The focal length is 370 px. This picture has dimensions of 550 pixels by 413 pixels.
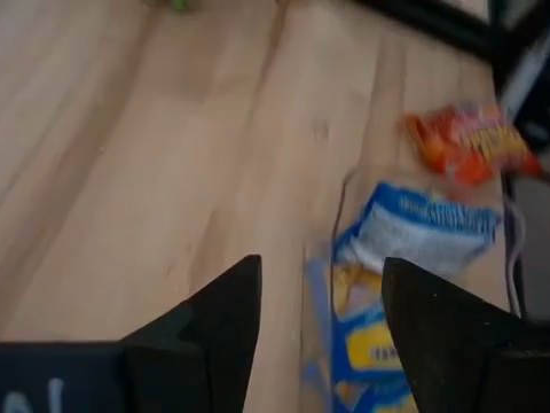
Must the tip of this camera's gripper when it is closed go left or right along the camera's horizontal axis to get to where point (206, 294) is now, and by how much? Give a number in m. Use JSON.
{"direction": "left", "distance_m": 0.030}

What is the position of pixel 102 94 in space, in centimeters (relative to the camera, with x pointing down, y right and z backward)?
(-10.7, -16.5, -36.2)

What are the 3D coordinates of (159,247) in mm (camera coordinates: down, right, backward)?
(35, -97, -319)

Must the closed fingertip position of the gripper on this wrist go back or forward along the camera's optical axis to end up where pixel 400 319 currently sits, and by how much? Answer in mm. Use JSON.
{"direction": "back", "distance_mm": 19}

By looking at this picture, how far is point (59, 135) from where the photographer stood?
0.334m

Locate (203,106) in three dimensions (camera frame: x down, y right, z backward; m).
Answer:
(-0.104, -0.074, -0.389)

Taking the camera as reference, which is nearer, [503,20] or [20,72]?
[20,72]

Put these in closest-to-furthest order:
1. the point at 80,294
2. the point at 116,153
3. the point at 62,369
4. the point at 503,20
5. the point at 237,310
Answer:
the point at 62,369 < the point at 237,310 < the point at 80,294 < the point at 116,153 < the point at 503,20

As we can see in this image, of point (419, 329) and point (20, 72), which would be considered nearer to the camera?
point (419, 329)

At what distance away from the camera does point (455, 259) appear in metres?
0.302

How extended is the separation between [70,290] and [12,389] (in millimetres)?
287

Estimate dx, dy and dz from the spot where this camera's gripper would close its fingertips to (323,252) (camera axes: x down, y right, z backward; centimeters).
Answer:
(2.5, 3.2, -25.0)

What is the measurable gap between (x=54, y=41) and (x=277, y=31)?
9.67 inches

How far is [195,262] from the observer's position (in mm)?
322

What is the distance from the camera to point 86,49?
378 millimetres

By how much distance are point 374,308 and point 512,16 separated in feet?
1.696

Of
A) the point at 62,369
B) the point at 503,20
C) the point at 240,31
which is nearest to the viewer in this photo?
the point at 62,369

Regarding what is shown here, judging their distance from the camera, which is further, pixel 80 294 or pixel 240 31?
pixel 240 31

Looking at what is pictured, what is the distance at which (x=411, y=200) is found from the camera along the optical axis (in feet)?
0.922

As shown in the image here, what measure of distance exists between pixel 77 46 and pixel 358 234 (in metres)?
0.329

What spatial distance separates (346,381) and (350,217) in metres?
0.175

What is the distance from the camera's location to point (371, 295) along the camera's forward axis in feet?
0.998

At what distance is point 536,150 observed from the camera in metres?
0.682

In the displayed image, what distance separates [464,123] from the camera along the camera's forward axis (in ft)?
1.437

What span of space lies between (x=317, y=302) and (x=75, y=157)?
0.813 feet

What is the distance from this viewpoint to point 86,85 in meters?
0.362

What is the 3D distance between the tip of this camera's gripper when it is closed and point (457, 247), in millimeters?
230
